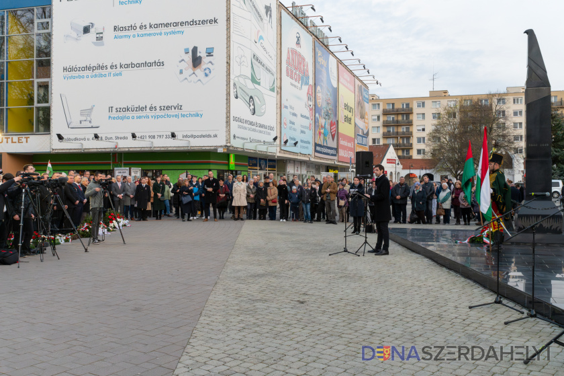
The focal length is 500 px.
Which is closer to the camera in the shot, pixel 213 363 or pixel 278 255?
pixel 213 363

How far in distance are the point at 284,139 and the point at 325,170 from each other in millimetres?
19706

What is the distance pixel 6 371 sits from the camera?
4160 mm

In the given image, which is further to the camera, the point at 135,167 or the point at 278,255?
the point at 135,167

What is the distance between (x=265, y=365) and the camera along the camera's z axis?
171 inches

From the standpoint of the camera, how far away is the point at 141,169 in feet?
99.3

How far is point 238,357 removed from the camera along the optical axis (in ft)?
15.0

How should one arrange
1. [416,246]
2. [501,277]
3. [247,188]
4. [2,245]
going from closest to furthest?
[501,277] → [2,245] → [416,246] → [247,188]

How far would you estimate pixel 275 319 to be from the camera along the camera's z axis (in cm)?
588

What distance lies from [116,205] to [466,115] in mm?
50320

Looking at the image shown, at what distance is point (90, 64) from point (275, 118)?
1244 centimetres

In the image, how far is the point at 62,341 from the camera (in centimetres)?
500

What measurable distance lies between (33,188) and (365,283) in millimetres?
7200

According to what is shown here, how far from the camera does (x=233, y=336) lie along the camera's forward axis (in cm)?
520

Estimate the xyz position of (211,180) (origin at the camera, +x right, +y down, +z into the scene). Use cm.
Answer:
(-320, -33, 2247)

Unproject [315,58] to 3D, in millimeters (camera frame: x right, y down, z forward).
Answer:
(2953, -11453, 44219)

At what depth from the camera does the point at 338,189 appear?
2155 centimetres

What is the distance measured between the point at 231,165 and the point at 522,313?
85.6ft

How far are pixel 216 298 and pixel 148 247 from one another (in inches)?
241

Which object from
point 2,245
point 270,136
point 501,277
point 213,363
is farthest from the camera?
point 270,136

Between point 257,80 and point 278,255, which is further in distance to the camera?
point 257,80

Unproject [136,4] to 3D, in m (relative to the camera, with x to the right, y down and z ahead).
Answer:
(-8.57, -10.81, 29.36)

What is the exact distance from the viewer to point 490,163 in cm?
1177
